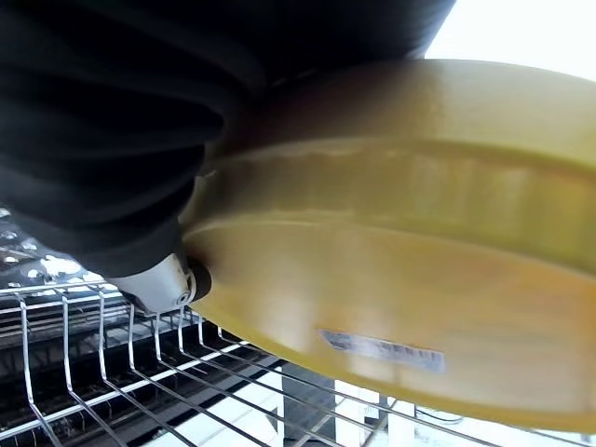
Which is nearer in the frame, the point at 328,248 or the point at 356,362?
the point at 328,248

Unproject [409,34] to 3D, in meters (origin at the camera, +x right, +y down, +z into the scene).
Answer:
(0.027, -0.044, 0.063)

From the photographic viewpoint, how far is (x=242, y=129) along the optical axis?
0.075 metres

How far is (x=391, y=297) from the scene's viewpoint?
146mm

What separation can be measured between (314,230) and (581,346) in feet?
0.462

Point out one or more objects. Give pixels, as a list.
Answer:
- plate (400, 280)

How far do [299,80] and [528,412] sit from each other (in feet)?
0.789

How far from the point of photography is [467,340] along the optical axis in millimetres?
160

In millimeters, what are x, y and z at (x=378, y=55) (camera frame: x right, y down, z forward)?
(22, -43, 69)

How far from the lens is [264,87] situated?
2.94 inches

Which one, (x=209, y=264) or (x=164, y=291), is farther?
(x=209, y=264)

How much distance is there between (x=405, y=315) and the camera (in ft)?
0.509

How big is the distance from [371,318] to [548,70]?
131 millimetres

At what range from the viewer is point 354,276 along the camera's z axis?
139 mm

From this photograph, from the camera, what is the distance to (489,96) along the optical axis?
0.060 m

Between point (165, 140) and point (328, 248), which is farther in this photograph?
point (328, 248)

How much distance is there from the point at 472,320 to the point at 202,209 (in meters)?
0.142

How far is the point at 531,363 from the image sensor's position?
0.160 m
